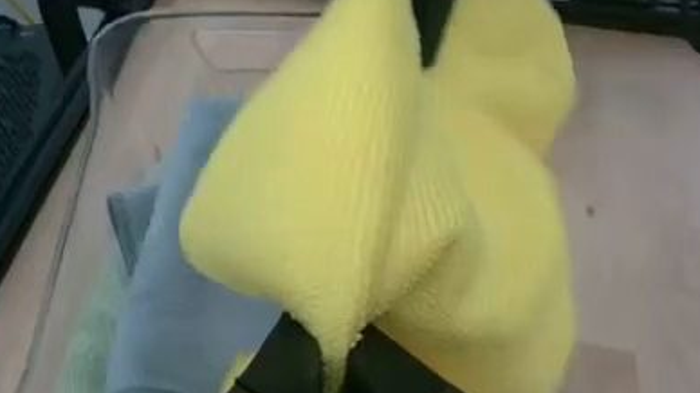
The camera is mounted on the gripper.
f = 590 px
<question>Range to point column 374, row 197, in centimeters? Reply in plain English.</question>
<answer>Point column 374, row 197 has a depth from the camera of 10cm.</answer>
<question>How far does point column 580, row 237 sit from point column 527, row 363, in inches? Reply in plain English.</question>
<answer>The Euclidean distance from point column 527, row 363 to point column 580, row 237 measures 10in.</answer>
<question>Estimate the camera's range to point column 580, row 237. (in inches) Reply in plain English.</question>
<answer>From the viewpoint of this photo, point column 580, row 237 is 14in away.</answer>
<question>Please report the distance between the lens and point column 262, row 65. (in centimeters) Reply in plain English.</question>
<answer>From the viewpoint of this photo, point column 262, row 65 is 43cm away.</answer>
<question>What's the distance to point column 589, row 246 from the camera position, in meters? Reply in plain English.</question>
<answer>Relative to the camera, point column 589, row 246 sits at a depth of 0.36m.</answer>
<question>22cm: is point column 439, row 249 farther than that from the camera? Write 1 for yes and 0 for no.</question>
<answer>0</answer>
